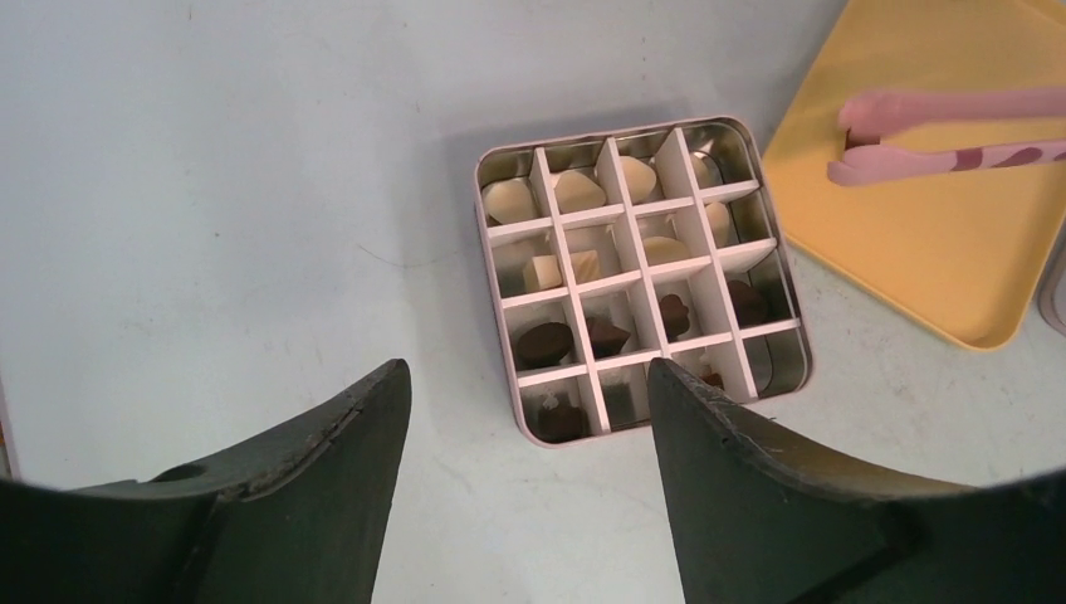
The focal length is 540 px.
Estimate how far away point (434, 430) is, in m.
0.348
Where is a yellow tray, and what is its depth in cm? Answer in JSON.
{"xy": [938, 239], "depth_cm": 40.4}
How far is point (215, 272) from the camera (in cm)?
35.3
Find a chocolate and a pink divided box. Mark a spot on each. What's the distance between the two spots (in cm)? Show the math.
Chocolate: at (546, 345), depth ≈ 33.8 cm
Pink divided box: at (637, 201), depth ≈ 36.6 cm
Gap across the image ≈ 11.4 cm
Depth gap = 36.6 - 33.8 = 2.8 cm
Distance = √(gap across the image² + depth gap²) = √(11.4² + 2.8²) = 11.7 cm
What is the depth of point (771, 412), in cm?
37.1
